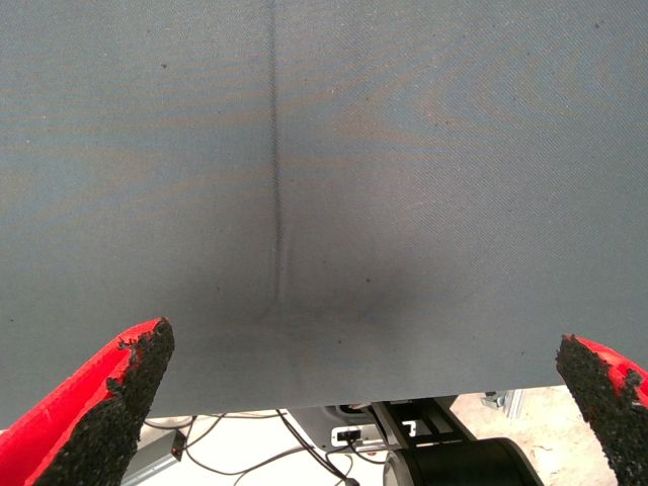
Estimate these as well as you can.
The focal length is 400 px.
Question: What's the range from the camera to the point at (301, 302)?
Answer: approximately 198 millimeters

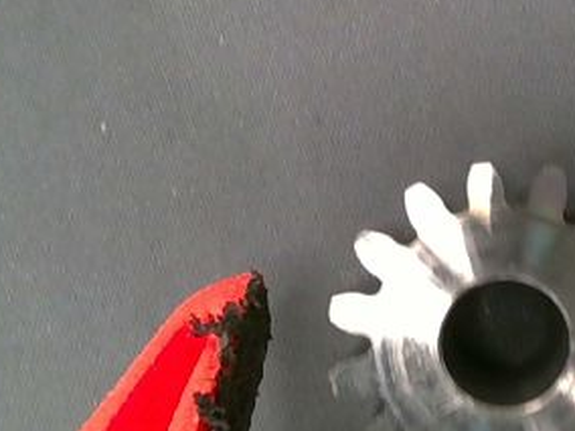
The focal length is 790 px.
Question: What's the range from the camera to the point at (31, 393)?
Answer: approximately 131 millimeters

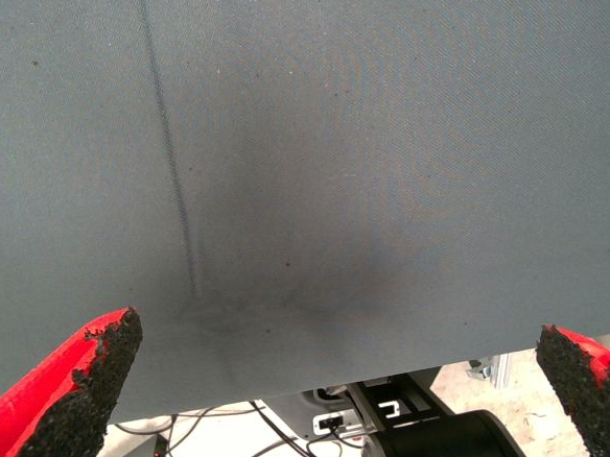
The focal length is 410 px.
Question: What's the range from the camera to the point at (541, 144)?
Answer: approximately 198 millimeters

